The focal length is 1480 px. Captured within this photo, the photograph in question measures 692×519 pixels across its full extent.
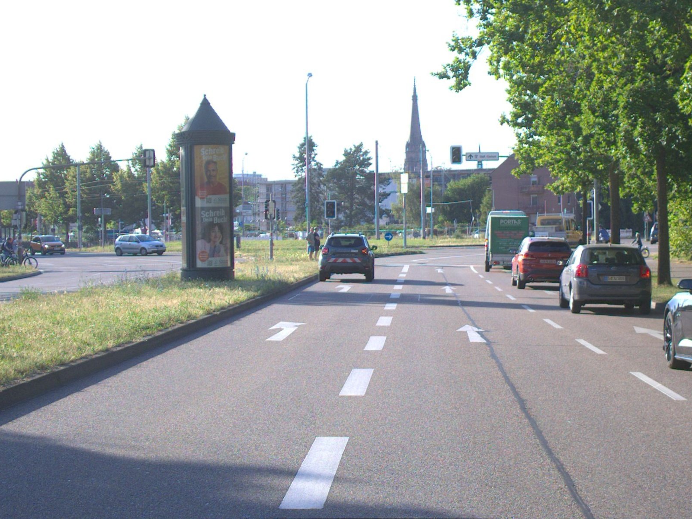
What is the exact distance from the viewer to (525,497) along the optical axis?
8767 millimetres

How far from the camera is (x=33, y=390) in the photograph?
13.7 m

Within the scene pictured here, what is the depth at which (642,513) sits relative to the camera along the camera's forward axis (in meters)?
8.38

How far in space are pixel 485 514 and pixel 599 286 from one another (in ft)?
72.8

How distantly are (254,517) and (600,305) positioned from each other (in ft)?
76.2

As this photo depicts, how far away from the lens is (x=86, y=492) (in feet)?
29.5

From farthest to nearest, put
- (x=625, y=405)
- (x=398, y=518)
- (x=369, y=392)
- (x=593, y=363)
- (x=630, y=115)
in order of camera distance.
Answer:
(x=630, y=115)
(x=593, y=363)
(x=369, y=392)
(x=625, y=405)
(x=398, y=518)

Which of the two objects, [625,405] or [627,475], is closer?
[627,475]

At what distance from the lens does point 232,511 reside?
326 inches

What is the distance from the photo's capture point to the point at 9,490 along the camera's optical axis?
9.01 metres

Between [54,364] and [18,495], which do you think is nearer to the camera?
[18,495]

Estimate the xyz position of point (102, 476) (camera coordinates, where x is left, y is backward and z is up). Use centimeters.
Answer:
(154, -939, -136)

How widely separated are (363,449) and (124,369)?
276 inches

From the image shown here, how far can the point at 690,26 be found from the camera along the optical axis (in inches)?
1181

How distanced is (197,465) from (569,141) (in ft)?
147

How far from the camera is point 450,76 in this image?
35.3 meters

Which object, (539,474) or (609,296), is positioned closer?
(539,474)

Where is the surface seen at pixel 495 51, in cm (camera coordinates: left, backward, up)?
(-353, -3481, 487)

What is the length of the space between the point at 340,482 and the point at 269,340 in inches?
515

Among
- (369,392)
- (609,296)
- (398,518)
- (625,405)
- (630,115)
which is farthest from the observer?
(630,115)

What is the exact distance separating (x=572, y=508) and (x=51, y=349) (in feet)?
31.3

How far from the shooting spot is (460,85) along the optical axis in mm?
35244

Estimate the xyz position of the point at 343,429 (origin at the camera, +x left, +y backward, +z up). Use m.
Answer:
(0.02, -11.86, -1.35)
